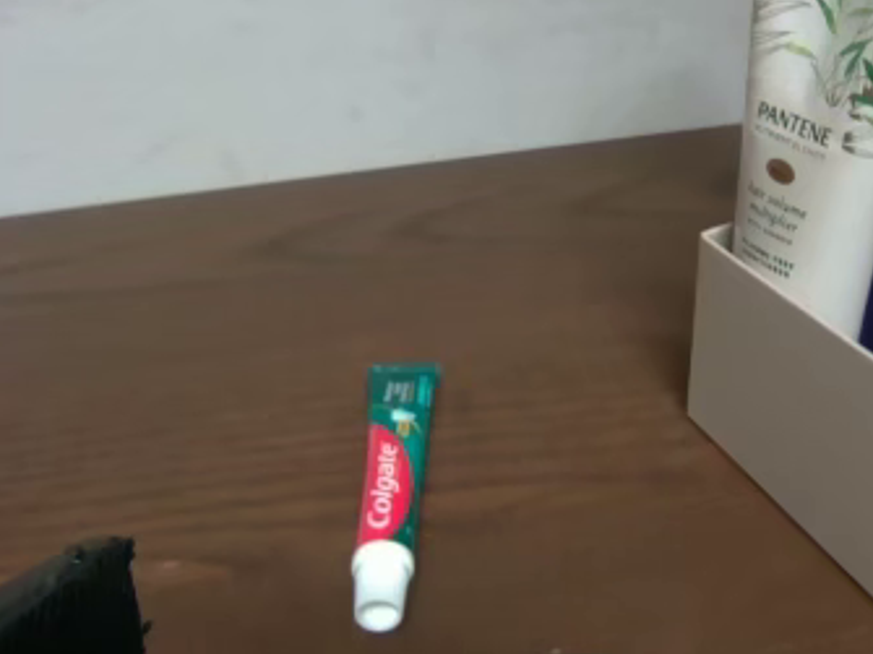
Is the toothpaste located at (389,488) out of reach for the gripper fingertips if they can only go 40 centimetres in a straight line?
no
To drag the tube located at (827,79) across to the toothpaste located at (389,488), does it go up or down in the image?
down
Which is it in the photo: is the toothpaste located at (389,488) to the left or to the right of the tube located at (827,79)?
left
